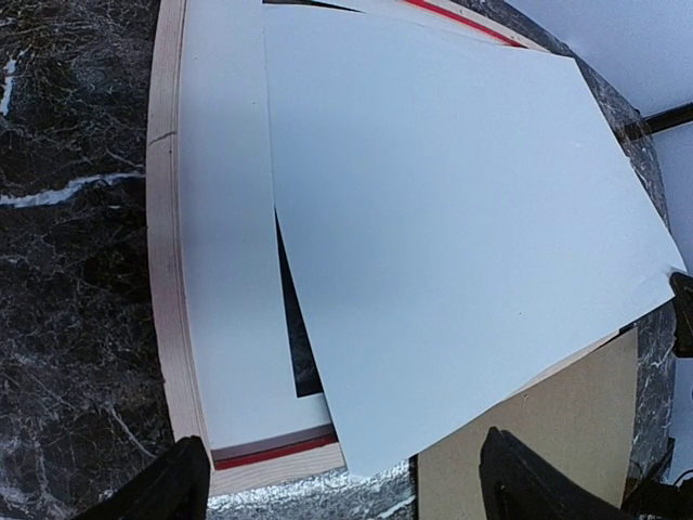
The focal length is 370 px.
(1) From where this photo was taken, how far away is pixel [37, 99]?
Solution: It's about 14.5 cm away.
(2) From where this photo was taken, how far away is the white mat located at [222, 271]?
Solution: It's about 17.8 cm away.
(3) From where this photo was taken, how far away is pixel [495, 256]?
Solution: It's about 25.5 cm away.
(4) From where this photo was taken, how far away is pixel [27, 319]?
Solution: It's about 13.7 cm away.
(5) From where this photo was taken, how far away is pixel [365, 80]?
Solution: It's about 23.2 cm away.
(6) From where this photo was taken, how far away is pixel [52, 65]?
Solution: It's about 14.9 cm away.
